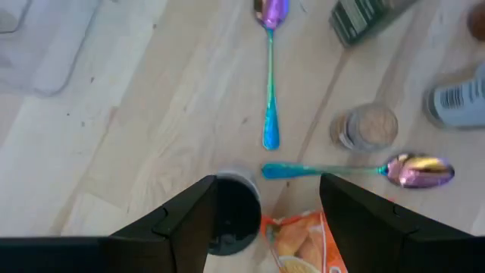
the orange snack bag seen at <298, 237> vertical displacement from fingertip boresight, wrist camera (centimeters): down: 9.8
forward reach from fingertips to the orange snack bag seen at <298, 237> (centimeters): 7.5
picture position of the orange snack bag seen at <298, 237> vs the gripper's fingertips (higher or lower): lower
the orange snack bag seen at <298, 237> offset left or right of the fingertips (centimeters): right: 3.7
